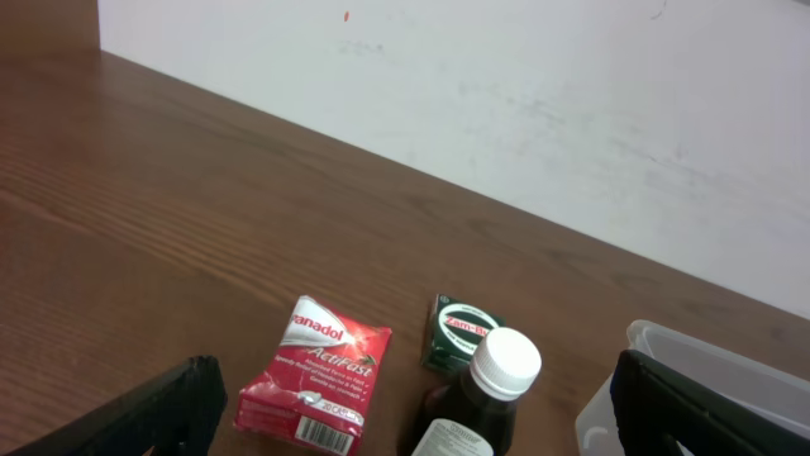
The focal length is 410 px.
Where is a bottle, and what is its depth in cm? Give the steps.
Location: (465, 418)
Opposite edges: (444, 386), (513, 420)
Size in the image = √((513 - 444)² + (420 - 386)²) = 77 px
Actual size ≈ 3.8 cm
Distance from the camera = focal length · actual size / size in the image = 410 · 3.8 / 77 = 20.2 cm
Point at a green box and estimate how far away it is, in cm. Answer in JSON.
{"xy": [460, 324], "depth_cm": 33.3}
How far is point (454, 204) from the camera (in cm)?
57.3
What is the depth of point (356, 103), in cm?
60.3
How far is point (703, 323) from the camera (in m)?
0.520
